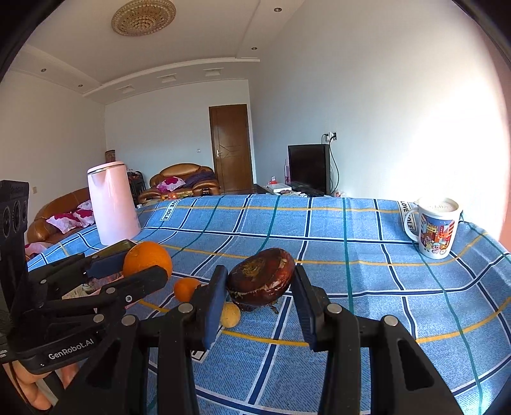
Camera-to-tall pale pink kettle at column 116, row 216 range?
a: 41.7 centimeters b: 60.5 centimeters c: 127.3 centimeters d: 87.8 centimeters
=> a
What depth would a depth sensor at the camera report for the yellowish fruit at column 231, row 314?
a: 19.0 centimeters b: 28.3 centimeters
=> a
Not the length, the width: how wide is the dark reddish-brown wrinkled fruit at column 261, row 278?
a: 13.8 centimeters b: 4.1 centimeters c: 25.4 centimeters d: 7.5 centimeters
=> b
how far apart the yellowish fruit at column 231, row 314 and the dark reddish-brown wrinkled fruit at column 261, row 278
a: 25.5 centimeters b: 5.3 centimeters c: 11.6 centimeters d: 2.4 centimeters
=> c
